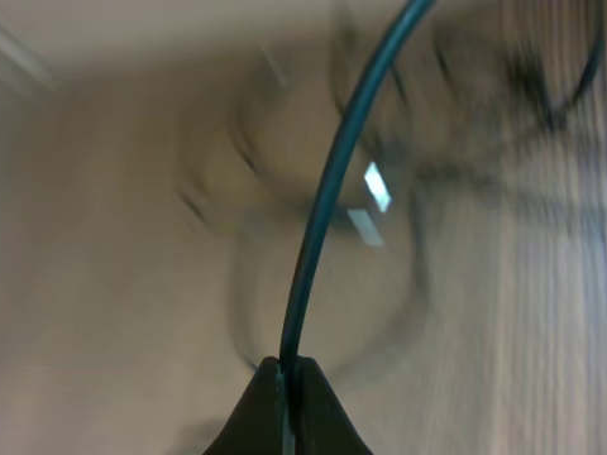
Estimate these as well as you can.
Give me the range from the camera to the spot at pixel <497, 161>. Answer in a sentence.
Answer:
The spot at pixel <497, 161> is at a depth of 0.245 m.
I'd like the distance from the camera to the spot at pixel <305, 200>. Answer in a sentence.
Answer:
The spot at pixel <305, 200> is at a depth of 0.281 m.
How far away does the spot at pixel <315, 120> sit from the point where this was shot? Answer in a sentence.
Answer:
The photo places the spot at pixel <315, 120> at a depth of 0.299 m.
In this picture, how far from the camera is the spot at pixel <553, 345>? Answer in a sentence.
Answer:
In camera coordinates, the spot at pixel <553, 345> has a depth of 0.206 m.
